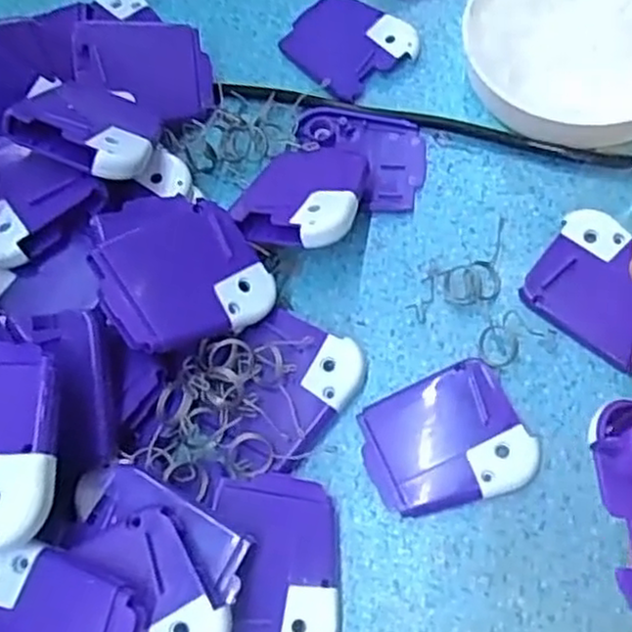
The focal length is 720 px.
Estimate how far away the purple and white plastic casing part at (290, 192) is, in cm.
30.8
